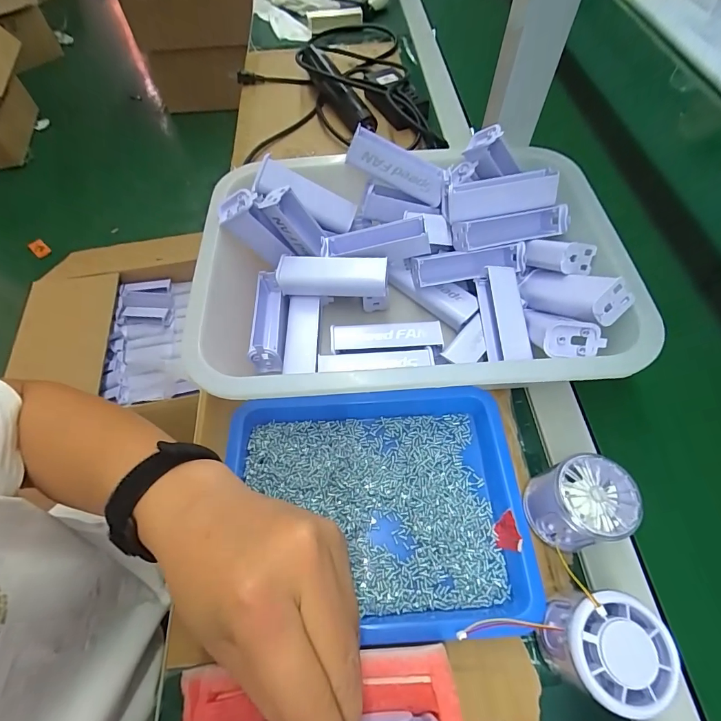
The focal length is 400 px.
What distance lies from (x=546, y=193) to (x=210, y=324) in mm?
398

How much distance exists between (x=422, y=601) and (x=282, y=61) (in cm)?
75.7

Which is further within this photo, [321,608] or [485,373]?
[485,373]

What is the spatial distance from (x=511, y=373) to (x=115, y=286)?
932mm

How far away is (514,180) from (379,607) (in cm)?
37.0

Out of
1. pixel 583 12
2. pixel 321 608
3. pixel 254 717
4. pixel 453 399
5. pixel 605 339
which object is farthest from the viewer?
pixel 583 12

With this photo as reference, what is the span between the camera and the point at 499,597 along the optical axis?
0.279 meters

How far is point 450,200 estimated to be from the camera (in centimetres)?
37.8

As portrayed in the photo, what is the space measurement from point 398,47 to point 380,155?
46.4 cm

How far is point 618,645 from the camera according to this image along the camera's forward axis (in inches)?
8.73

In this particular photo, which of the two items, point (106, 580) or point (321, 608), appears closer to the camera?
point (321, 608)

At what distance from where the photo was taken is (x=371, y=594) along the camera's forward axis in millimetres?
282

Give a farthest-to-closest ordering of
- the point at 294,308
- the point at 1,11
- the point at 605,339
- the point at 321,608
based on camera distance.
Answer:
the point at 1,11
the point at 294,308
the point at 605,339
the point at 321,608

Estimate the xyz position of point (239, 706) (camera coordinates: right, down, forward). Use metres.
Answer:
(-0.066, 0.190, 0.222)

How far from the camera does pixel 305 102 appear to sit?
63.4cm

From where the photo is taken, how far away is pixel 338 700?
0.509 ft

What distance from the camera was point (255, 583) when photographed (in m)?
0.152

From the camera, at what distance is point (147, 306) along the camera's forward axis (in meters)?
0.899

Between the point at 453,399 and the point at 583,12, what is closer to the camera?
the point at 453,399

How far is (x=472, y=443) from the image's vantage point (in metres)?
0.339

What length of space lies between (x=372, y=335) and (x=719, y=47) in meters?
0.821

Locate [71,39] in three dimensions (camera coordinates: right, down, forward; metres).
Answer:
(-1.452, -1.615, 2.035)

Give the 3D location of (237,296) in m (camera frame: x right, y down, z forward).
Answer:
(-0.149, -0.077, 0.491)
